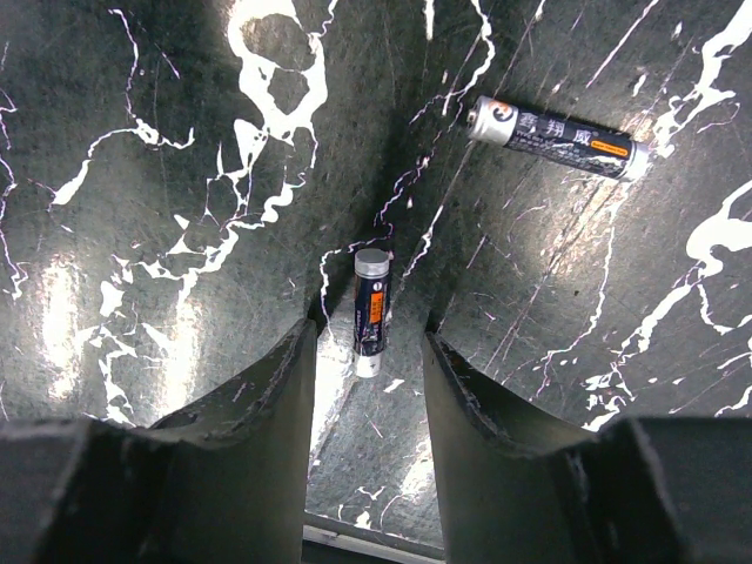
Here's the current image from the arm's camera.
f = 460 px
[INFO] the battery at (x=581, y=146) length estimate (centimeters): 4.3
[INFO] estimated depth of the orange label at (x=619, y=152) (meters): 0.106
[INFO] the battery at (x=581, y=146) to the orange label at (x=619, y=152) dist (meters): 0.009
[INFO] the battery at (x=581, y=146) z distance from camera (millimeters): 106
